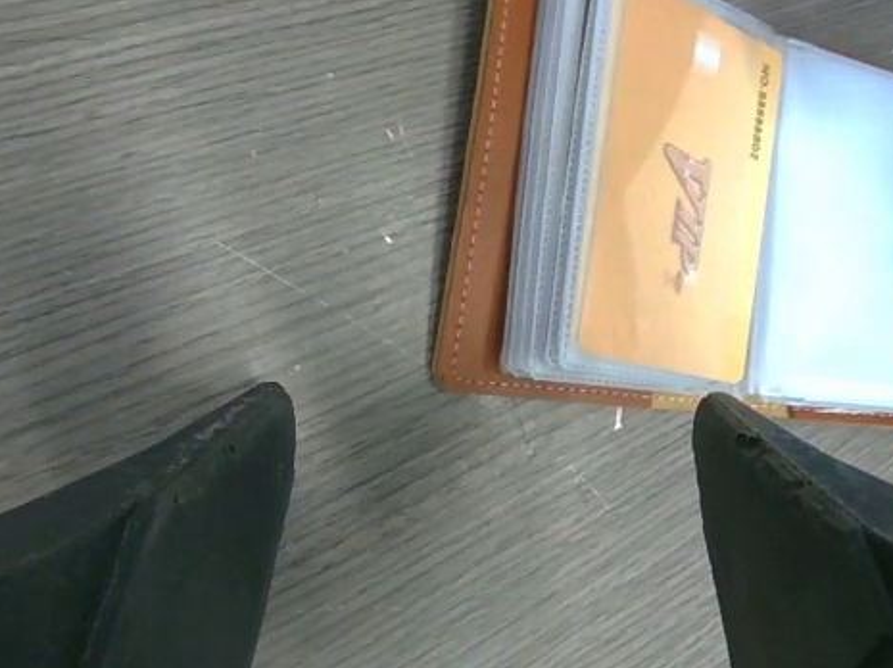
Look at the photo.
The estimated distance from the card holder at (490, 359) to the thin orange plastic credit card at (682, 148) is 7cm.
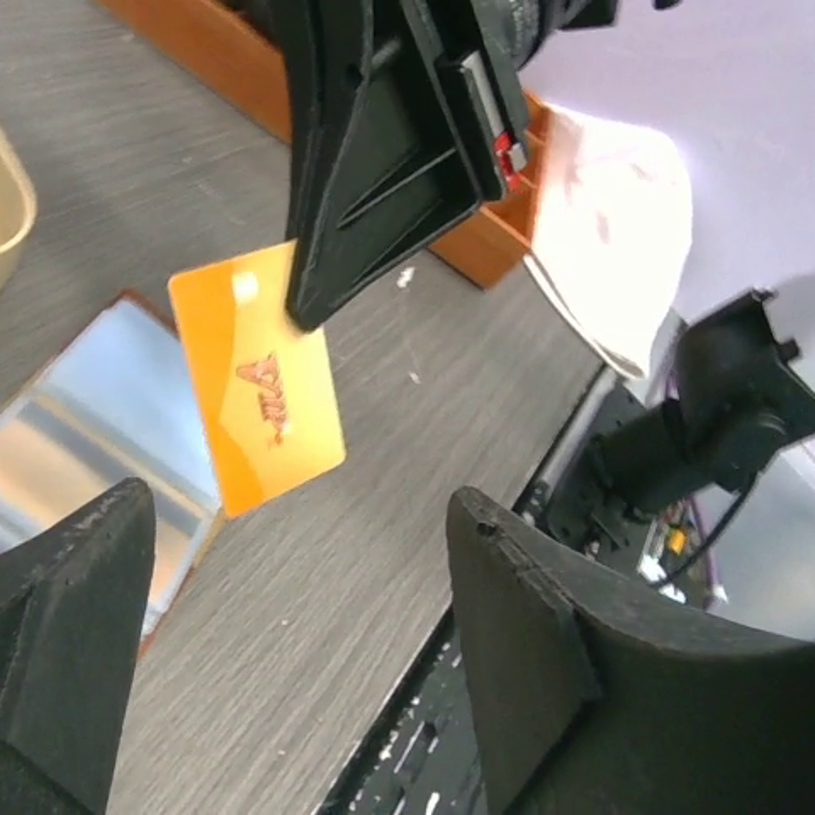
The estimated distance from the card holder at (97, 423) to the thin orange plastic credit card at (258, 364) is 10cm.
